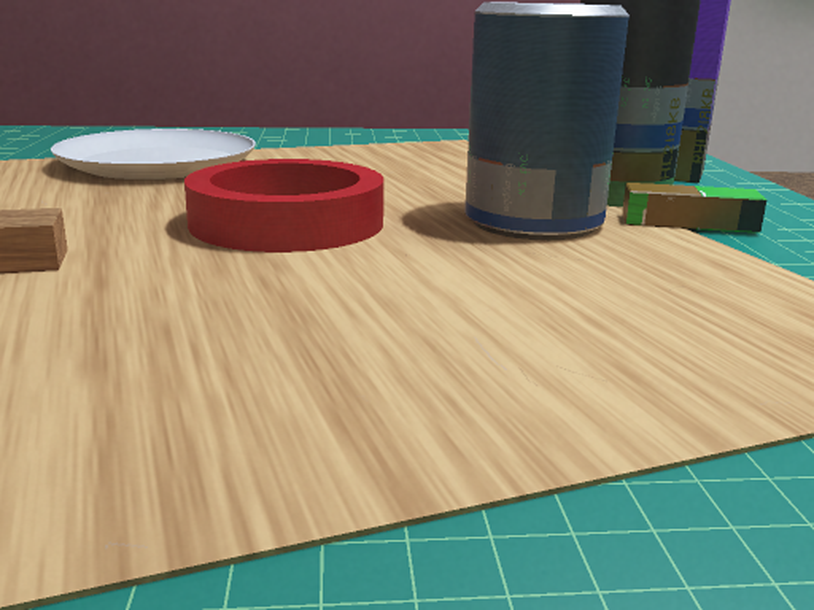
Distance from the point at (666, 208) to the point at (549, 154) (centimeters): 8.4
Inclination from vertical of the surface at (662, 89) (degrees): 0
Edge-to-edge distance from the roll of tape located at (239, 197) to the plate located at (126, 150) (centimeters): 6.1
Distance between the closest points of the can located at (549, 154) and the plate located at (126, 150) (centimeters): 16.9
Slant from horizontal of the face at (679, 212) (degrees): 90
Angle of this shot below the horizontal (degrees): 21
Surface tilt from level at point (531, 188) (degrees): 90
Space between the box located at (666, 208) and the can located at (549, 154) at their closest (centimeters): 1.2
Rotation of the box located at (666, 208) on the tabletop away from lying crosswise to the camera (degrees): 9
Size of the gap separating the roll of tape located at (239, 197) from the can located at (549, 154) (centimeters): 4.4
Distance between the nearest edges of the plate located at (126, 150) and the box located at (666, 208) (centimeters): 24.5
